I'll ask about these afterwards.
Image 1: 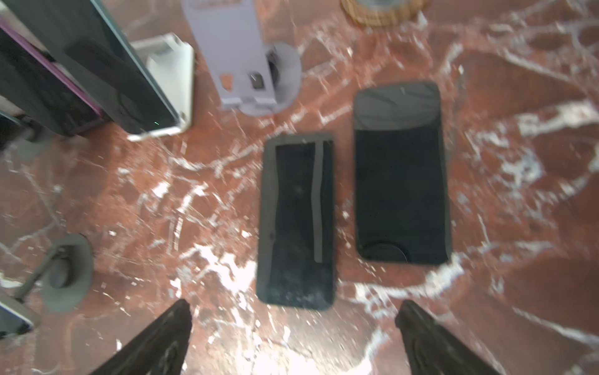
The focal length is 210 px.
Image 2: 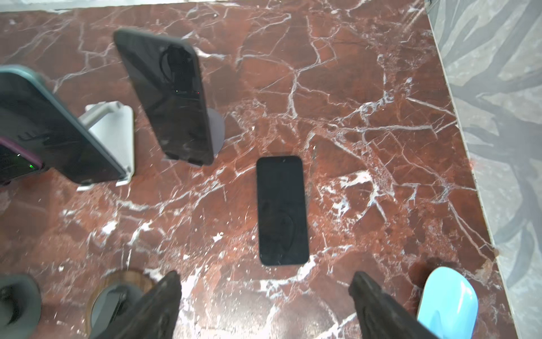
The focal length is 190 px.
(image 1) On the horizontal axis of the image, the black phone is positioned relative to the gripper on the right.
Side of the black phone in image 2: left.
